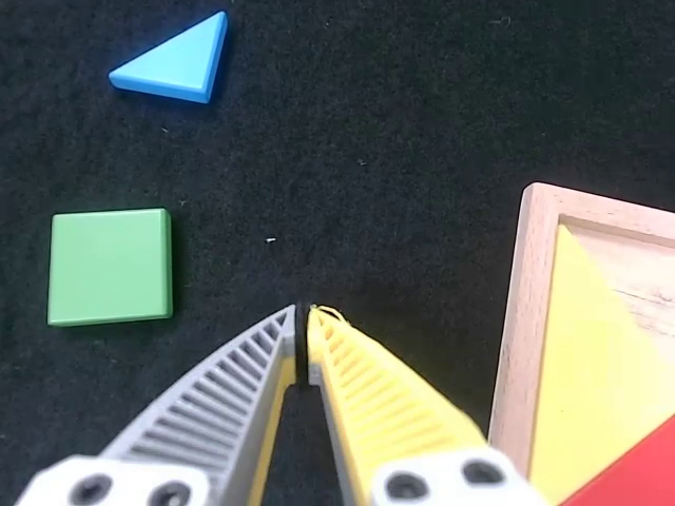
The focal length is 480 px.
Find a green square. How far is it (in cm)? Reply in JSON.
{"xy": [110, 266], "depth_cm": 15.1}
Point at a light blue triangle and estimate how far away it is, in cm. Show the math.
Pixel: (174, 63)
Endpoints: (164, 41), (199, 102)
Apparent size = sqrt((199 - 164)^2 + (102 - 41)^2) = 70 px
Actual size: about 2.6 cm
Depth = focal length * actual size / apparent size = 480 * 2.6 / 70 = 17.8 cm
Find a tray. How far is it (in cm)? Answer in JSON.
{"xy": [520, 337], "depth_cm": 16.1}
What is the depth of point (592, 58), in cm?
18.8
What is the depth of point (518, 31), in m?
0.189
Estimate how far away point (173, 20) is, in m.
0.183
